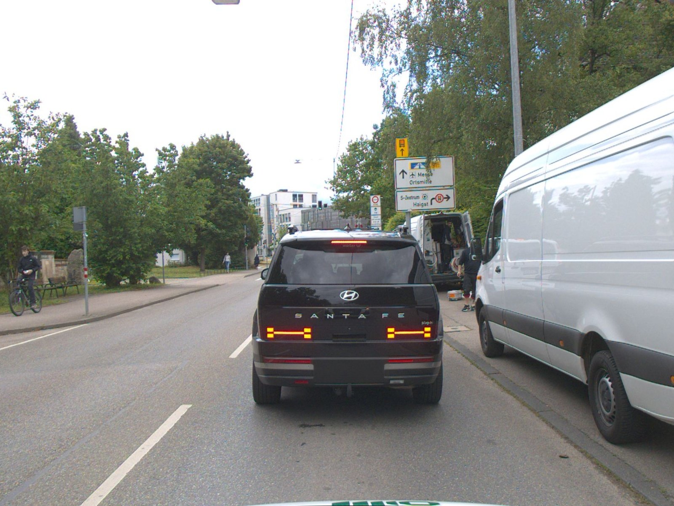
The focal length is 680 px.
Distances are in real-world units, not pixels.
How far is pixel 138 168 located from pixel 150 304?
422 inches

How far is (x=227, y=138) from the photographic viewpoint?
201 ft

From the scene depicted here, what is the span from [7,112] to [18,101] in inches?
19.4

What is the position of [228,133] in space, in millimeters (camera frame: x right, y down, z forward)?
(-9671, -10190, 60979)

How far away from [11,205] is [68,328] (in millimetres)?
6044

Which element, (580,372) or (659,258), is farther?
(580,372)

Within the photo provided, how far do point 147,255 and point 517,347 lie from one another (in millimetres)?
28428

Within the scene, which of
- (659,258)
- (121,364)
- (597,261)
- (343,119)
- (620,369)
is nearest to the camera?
(659,258)

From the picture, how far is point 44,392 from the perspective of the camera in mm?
7970

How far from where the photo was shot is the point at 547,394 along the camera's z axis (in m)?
7.03

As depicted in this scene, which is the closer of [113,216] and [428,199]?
[428,199]

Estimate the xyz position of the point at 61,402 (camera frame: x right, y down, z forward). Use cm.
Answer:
(-294, 151, 733)

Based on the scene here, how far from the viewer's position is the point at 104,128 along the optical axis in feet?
99.0

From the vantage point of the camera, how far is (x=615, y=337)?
16.7 ft

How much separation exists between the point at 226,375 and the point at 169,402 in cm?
152

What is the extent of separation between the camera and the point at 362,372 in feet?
19.8

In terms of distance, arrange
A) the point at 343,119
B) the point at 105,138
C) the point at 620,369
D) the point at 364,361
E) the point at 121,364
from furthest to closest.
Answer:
the point at 105,138 > the point at 343,119 > the point at 121,364 > the point at 364,361 > the point at 620,369

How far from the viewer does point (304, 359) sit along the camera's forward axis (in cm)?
606

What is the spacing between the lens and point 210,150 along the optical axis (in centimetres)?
5920

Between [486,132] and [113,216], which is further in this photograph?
[113,216]

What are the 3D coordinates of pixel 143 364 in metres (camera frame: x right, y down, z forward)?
(-2.69, 1.49, 9.54)

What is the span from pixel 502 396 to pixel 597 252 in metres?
2.38

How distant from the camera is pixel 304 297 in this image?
6007 mm
